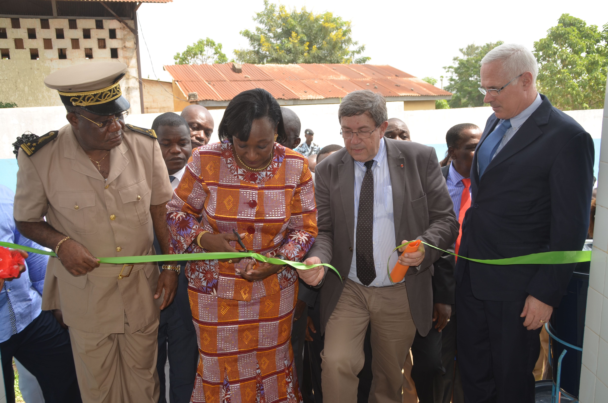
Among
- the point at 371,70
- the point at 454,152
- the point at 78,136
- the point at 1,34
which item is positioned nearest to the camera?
the point at 78,136

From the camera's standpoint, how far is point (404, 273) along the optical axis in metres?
2.70

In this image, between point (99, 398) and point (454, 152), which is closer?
point (99, 398)

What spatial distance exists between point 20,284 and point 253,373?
168 cm

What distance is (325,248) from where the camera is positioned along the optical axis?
9.57 feet

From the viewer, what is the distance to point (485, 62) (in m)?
2.64

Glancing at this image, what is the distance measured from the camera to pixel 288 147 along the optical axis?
338 cm

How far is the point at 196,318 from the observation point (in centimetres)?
276

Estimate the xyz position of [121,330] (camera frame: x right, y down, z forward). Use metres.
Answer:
(-1.15, 0.81, 2.65)

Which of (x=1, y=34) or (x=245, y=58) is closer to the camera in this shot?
(x=1, y=34)

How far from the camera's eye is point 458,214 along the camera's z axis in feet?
12.7

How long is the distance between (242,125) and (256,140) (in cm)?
12

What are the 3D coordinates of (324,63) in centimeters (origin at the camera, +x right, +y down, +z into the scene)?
(162, -1091, 3322)

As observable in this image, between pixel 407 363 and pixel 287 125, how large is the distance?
2602 millimetres

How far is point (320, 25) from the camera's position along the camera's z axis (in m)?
36.7

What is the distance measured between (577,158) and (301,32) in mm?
37136

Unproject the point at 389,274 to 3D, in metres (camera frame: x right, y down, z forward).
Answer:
(0.56, 0.47, 2.74)

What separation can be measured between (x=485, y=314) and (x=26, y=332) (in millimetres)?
3091

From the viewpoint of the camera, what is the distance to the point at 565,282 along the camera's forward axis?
7.86ft

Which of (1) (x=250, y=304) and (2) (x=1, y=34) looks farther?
(2) (x=1, y=34)

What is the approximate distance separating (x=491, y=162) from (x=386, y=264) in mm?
953

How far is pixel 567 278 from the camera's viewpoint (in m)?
2.38

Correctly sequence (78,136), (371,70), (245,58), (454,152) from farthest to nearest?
(245,58)
(371,70)
(454,152)
(78,136)
